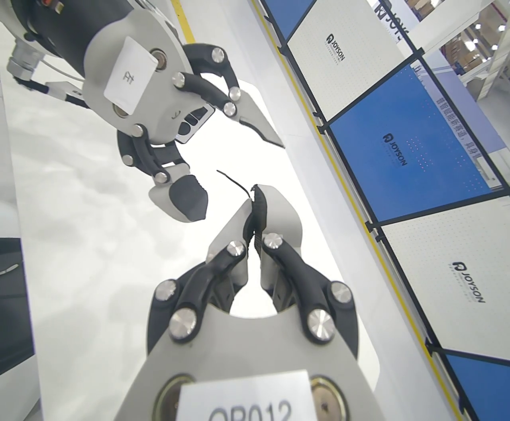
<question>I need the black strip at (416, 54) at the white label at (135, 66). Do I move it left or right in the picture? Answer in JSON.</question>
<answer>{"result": "left"}</answer>
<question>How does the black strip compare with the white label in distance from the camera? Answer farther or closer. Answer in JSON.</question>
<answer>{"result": "farther"}</answer>
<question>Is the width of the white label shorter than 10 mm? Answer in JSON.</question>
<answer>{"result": false}</answer>
